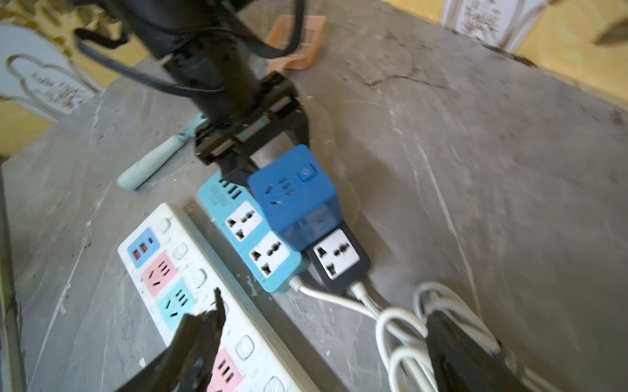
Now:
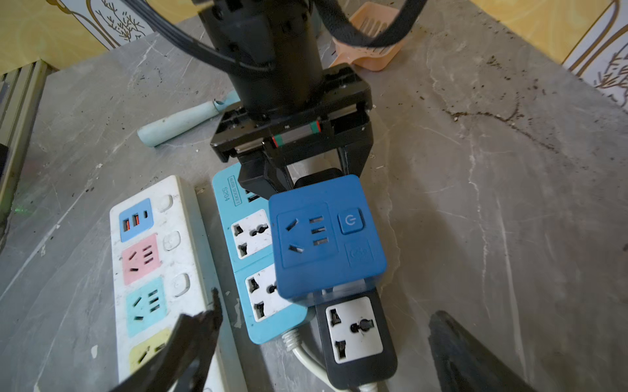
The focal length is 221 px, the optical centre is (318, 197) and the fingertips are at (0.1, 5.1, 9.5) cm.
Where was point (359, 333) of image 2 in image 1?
[341, 254]
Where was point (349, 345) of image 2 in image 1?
[336, 264]
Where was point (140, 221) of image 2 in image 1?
[148, 247]
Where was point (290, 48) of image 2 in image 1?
[231, 71]
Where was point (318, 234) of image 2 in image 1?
[288, 188]
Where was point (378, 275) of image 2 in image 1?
[333, 197]
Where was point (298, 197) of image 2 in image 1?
[267, 171]
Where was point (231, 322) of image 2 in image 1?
[249, 294]
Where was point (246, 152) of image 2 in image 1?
[221, 155]
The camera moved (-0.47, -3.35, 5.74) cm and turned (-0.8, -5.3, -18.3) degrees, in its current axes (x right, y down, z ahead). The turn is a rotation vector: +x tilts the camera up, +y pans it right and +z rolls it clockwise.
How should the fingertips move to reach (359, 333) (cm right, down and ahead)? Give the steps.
Match in image 1: (341, 254)
Lens distortion: small
Without the rotation = (341, 254) rotated by (0.8, 5.3, 18.3) degrees = (343, 259)
Disparity in y = 259 - 333 = -74 px
Pixels from centre = 259 - 197 = 62 px
Depth = (focal length * move down - pixels from centre * move ahead) / disparity = (221 * (-3.35) - 62 * 5.74) / (-74) = (-740.35 - 355.88) / (-74) = -1096.23 / (-74) = 14.8 cm
Right of the camera ≈ 2.7 cm
Down from the camera ≈ 8.5 cm
From the fingertips = (right, down, depth) - fingertips = (2.7, 8.5, 14.8) - (0.1, 5.1, 9.5) = (2.6, 3.4, 5.3) cm
Between the fingers? no
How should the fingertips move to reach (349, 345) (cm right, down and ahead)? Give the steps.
Match in image 1: (336, 264)
Lens distortion: small
Without the rotation = (336, 264) rotated by (0.8, 5.3, 18.3) degrees = (335, 267)
Disparity in y = 267 - 345 = -78 px
Pixels from centre = 267 - 197 = 70 px
Depth = (focal length * move down - pixels from centre * move ahead) / disparity = (221 * (-3.35) - 70 * 5.74) / (-78) = (-740.35 - 401.8) / (-78) = -1142.15 / (-78) = 14.6 cm
Right of the camera ≈ 2.0 cm
Down from the camera ≈ 9.2 cm
From the fingertips = (right, down, depth) - fingertips = (2.0, 9.2, 14.6) - (0.1, 5.1, 9.5) = (1.9, 4.1, 5.1) cm
Between the fingers? no
